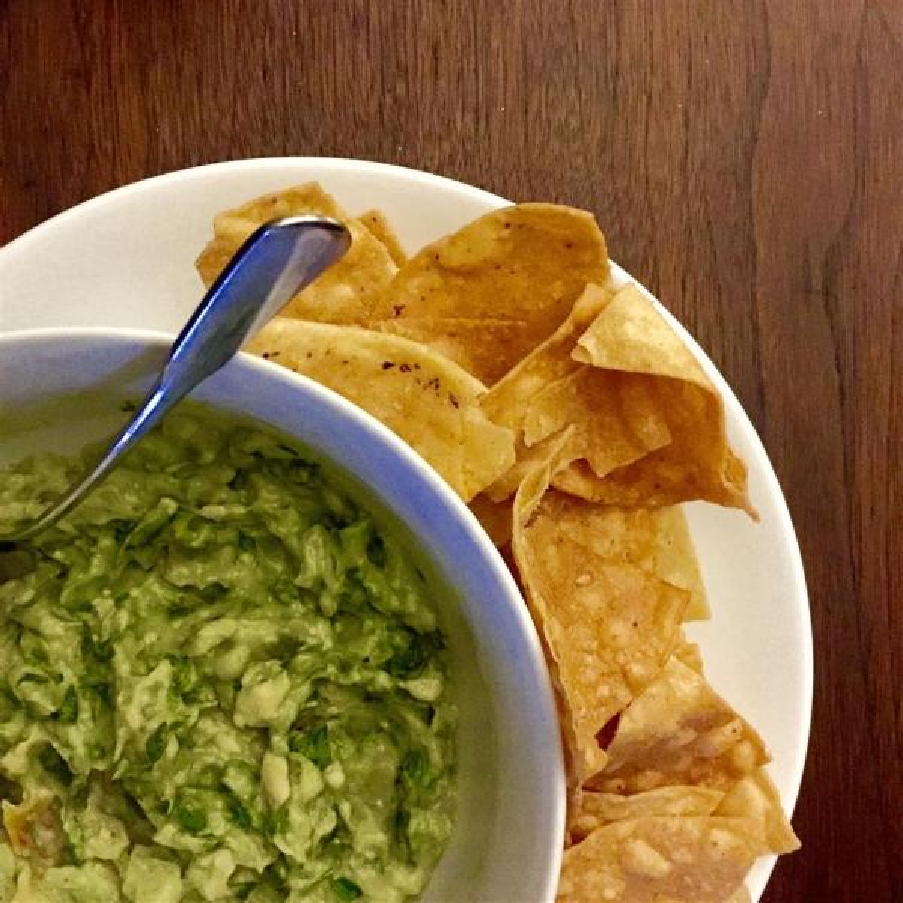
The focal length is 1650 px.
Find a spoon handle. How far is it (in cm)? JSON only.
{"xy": [220, 328], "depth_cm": 35.8}
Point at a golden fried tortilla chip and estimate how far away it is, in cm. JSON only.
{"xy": [593, 608], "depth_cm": 41.0}
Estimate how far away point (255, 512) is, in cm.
39.7
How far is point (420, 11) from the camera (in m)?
0.482
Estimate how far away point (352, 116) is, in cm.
47.7
